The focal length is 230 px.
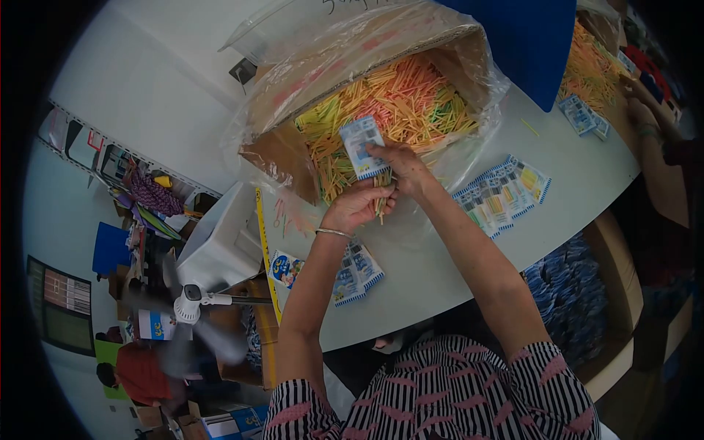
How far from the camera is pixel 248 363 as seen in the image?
95.4cm

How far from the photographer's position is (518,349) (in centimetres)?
17.9

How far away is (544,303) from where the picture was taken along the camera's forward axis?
0.43m

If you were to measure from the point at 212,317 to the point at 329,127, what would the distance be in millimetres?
1103

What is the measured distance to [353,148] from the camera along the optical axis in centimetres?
36.9

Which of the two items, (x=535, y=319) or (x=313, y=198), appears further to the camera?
(x=313, y=198)

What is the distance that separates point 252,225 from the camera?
81.9 cm

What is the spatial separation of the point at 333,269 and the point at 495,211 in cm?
29.5

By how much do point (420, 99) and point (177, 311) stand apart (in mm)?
809

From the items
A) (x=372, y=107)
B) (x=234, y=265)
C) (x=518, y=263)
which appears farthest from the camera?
(x=234, y=265)

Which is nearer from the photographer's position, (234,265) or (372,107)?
(372,107)

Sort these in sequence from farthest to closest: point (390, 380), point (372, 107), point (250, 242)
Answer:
point (250, 242)
point (372, 107)
point (390, 380)

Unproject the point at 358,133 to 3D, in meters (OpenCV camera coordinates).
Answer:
(-0.016, -0.167, 0.364)

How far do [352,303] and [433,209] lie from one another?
21.9 cm

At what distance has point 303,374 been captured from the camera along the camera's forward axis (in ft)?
0.77

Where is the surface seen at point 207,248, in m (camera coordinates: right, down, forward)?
(-0.570, 0.069, 0.649)

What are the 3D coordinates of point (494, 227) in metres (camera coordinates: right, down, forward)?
(0.218, -0.003, 0.343)

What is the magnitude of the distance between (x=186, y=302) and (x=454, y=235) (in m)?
0.62

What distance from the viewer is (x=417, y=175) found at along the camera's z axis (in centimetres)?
31.4

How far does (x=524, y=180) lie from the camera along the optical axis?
1.121 feet

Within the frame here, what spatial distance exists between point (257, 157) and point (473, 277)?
366 mm

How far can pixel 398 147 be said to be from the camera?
1.142 ft
